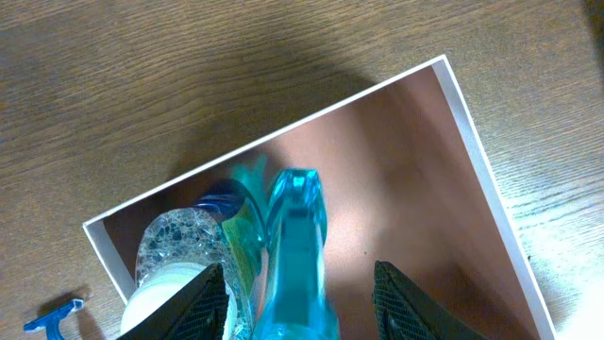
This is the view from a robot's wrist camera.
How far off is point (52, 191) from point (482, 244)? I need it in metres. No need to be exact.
0.34 m
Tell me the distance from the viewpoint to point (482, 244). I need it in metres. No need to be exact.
0.25 m
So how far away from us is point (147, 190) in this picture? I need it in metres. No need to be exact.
0.24 m
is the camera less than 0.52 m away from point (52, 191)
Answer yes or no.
Yes
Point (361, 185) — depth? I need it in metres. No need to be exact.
0.24 m
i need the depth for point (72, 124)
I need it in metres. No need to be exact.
0.23 m
